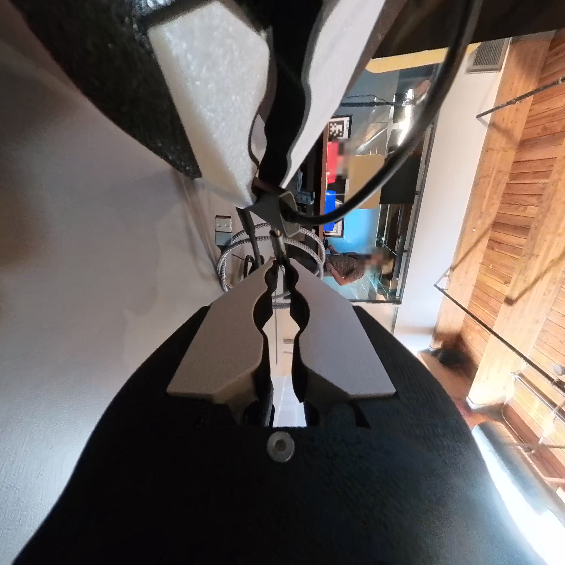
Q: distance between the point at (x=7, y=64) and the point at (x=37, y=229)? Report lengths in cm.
4.6 centimetres
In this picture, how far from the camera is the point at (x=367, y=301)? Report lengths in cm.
431.1 centimetres
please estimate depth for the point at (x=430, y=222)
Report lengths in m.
3.681 metres
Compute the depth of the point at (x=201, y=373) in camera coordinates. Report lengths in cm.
7.0 centimetres
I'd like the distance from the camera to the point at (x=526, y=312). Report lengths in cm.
269.3 centimetres
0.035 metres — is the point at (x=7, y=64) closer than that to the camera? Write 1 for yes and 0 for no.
0
